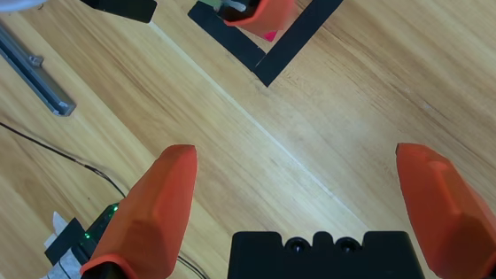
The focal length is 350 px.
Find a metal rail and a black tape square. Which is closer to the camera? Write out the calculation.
Metal rail: pixel (34, 71), depth ≈ 33.7 cm
Black tape square: pixel (302, 27), depth ≈ 28.7 cm
Depths: 28.7 < 33.7
Answer: black tape square
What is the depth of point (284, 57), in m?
0.291
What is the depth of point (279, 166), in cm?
29.4
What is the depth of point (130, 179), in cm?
32.9
